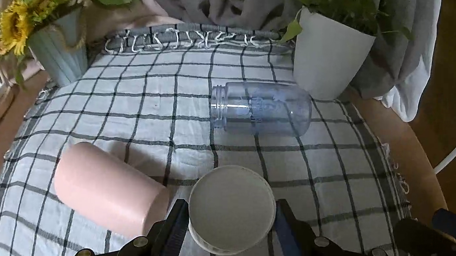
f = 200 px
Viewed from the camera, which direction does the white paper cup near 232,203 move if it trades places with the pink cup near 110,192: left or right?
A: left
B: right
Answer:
A
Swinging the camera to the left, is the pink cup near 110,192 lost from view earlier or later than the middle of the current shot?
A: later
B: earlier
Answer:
A
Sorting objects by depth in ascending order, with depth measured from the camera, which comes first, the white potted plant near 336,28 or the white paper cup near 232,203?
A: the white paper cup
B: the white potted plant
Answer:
A
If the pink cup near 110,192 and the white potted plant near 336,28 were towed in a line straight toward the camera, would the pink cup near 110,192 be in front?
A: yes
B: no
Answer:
A
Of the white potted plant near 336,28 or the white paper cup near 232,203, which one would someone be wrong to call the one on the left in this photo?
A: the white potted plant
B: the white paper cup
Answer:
A
